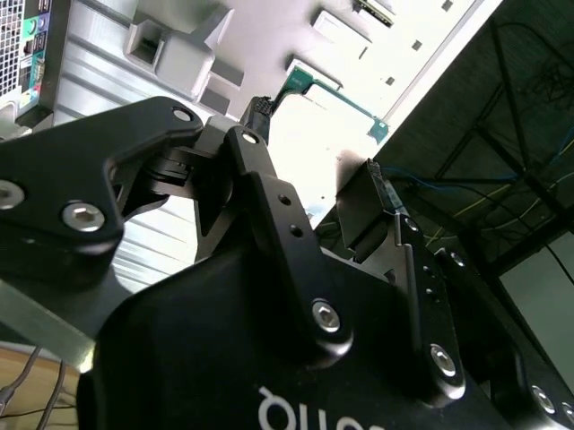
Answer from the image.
the spot at pixel column 395, row 267 camera range (cm): 10.5
depth reading for the spot at pixel column 468, row 238 (cm): 149.1
camera-nearest of the spot at pixel column 100, row 216 and the spot at pixel column 364, row 307: spot at pixel column 100, row 216
the spot at pixel column 474, row 226 depth from viewpoint (cm): 153.5
the spot at pixel column 162, row 129 / the spot at pixel column 395, row 267 distance (cm): 7.7
